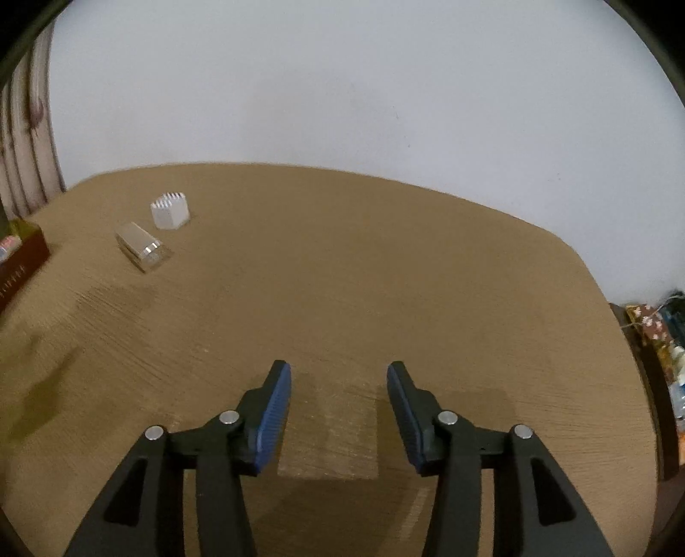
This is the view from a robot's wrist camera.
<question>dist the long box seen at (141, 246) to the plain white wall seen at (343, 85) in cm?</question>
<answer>about 38.7 cm</answer>
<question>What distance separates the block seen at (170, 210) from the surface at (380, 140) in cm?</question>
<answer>about 34.5 cm</answer>
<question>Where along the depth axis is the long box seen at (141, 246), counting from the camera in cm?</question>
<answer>about 19.7 cm</answer>
